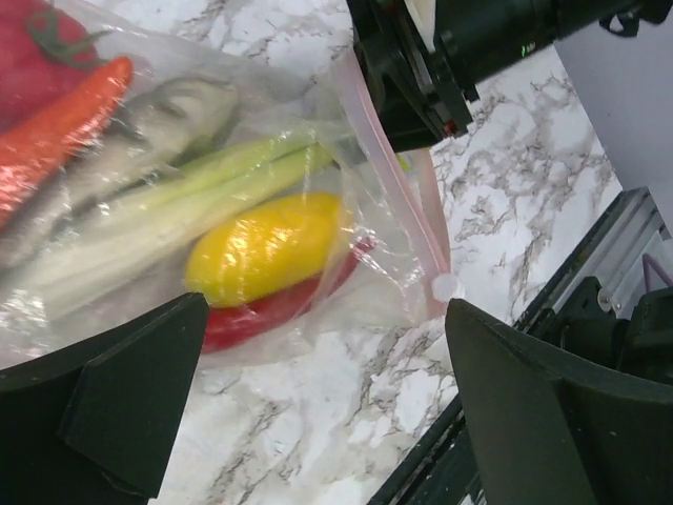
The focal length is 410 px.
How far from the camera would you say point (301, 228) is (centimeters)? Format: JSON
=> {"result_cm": 23.9}
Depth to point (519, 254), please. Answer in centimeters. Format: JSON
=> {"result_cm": 45.8}
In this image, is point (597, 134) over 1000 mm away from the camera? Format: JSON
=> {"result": false}
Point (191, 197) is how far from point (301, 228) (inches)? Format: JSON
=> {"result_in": 2.4}
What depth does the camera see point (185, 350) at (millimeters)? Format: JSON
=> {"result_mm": 128}
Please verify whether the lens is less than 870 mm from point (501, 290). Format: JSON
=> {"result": true}
